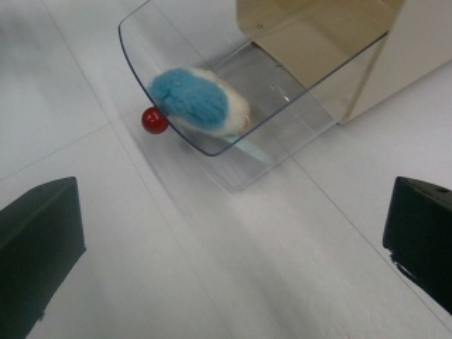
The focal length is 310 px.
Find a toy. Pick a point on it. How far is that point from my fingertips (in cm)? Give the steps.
Where the fingertips would meet: at (228, 187), depth ≈ 11.2 cm
Toy: at (199, 99), depth ≈ 17.0 cm
Forward = object depth - fingertip depth = 17.0 - 11.2 = 5.8 cm
Right of the fingertips ≈ -1.1 cm
Down from the fingertips ≈ -4.5 cm
Distance = sqrt(forward^2 + right^2 + down^2) = sqrt(5.8^2 + (-1.1)^2 + (-4.5)^2) = 7.4 cm
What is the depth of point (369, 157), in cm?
19.5
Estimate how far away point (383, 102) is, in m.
0.213
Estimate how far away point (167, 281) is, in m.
0.173
